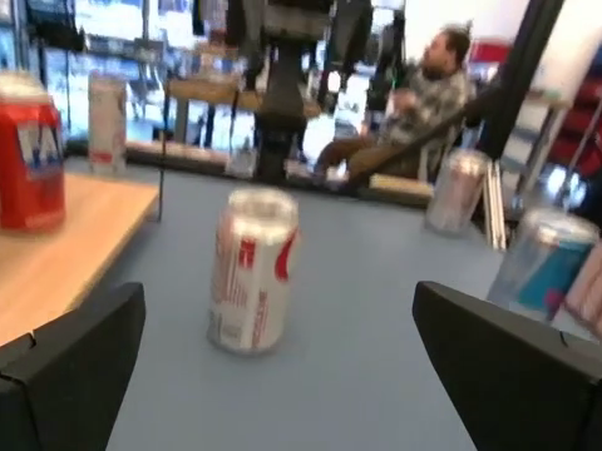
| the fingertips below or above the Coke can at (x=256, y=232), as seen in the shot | below |
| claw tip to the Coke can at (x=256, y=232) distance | 19 cm |
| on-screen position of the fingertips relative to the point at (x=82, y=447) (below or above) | above |
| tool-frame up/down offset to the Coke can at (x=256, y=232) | down: 5 cm |
